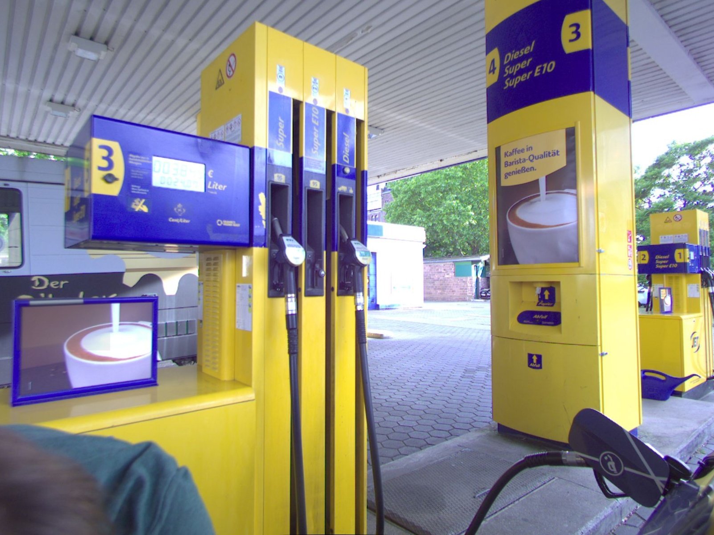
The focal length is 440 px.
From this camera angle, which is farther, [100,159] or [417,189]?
[417,189]

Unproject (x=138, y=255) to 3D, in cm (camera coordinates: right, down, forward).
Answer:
(-241, -13, 477)

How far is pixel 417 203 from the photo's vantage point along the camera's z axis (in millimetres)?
41714

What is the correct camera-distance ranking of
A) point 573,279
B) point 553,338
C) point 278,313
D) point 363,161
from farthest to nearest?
point 278,313 > point 553,338 > point 573,279 > point 363,161

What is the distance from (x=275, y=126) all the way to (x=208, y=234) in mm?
498

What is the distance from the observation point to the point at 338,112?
1.63 metres

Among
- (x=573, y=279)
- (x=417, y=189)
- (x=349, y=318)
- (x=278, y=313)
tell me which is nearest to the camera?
(x=573, y=279)

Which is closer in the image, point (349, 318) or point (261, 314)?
point (349, 318)

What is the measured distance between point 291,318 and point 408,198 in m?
24.5

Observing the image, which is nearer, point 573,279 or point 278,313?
point 573,279

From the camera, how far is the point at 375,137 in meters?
1.79

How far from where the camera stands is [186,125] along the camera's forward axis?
1.27 metres

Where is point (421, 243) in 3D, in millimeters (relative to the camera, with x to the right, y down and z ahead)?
(3696, -1365, 25903)

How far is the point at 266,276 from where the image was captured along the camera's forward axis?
21503mm

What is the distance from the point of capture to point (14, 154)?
437 centimetres

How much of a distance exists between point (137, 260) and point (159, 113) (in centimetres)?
421

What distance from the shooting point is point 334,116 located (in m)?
1.60

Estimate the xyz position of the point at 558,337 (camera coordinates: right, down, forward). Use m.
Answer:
(5.48, 1.84, 12.34)

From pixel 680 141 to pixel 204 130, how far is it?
94.6 ft

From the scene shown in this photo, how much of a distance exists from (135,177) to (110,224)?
161mm

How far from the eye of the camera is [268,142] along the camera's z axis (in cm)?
170

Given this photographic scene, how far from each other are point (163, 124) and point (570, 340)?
12324mm

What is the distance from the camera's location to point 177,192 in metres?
1.23
